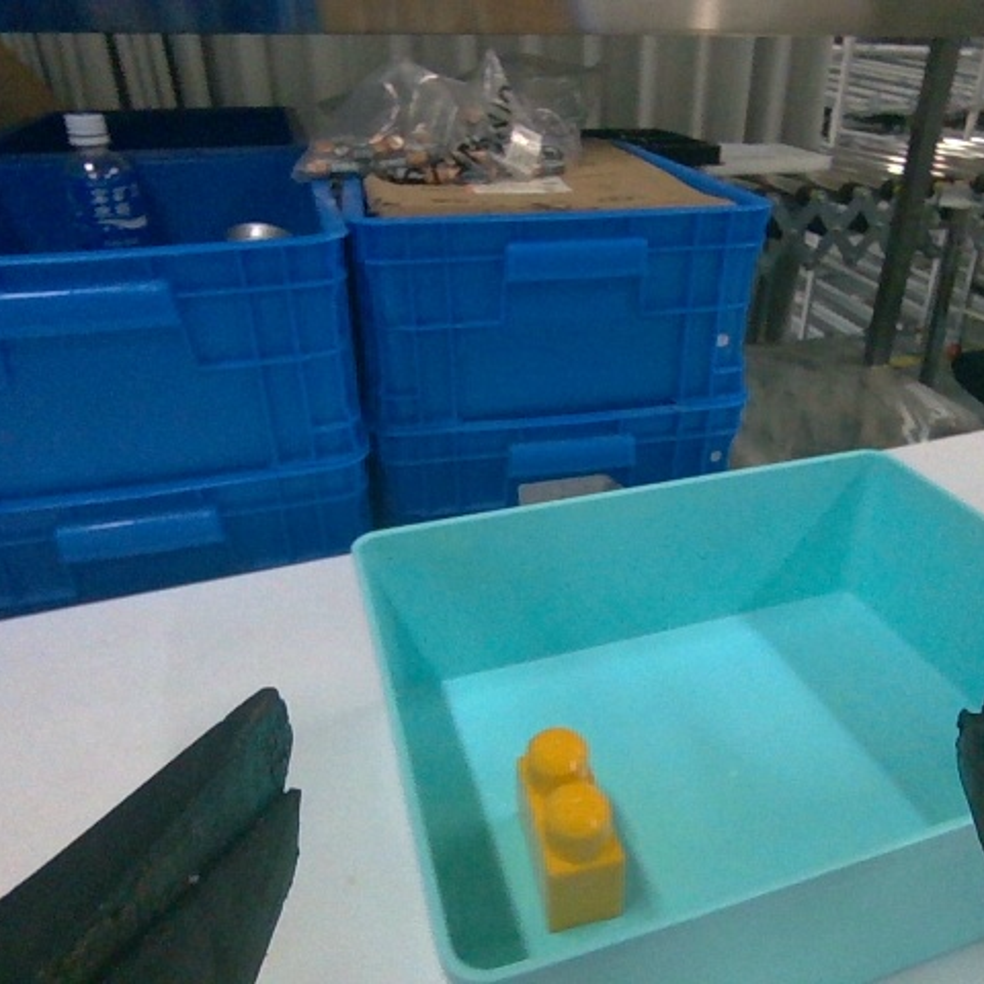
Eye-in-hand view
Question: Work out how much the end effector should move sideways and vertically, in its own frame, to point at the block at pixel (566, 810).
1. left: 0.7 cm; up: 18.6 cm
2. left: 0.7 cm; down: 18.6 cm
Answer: 2

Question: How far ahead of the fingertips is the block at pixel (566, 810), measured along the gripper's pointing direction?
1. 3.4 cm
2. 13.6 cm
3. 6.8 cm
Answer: 2

